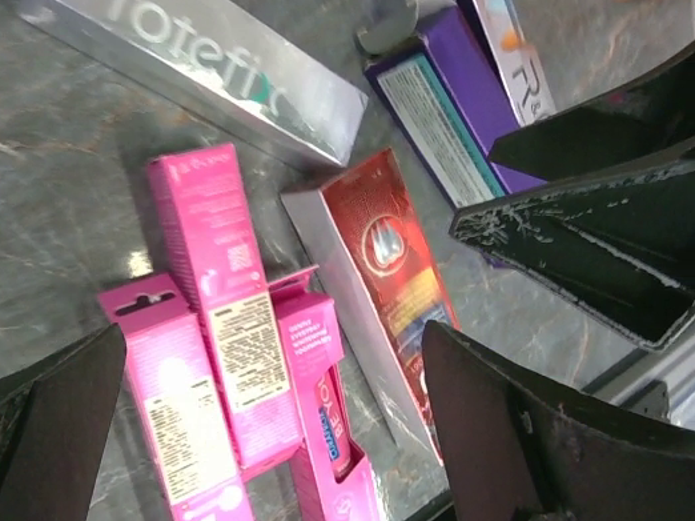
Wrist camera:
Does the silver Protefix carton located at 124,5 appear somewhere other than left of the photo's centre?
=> No.
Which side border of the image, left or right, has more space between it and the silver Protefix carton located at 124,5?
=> Right.
